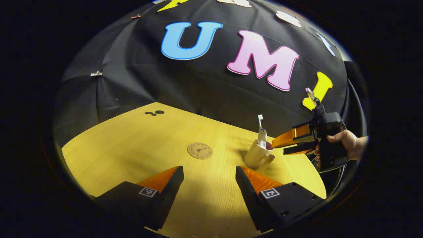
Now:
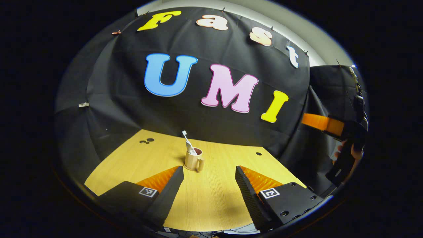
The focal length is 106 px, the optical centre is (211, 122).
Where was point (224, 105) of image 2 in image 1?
[259, 76]
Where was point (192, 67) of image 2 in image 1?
[216, 31]
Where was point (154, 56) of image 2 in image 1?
[174, 24]
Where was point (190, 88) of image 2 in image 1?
[214, 53]
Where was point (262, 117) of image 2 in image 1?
[304, 102]
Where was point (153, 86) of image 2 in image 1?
[170, 50]
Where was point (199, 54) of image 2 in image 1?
[224, 21]
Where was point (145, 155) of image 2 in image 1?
[142, 127]
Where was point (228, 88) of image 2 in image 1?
[263, 56]
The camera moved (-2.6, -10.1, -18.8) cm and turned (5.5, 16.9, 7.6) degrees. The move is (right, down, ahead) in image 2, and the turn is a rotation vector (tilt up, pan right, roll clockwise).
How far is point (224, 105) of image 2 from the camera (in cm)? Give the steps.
Match in image 1: (259, 76)
Lens distortion: too large to triangulate
Depth: about 70.3 cm
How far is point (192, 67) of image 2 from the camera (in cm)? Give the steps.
Match in image 1: (216, 31)
Lens distortion: too large to triangulate
Depth: about 56.4 cm
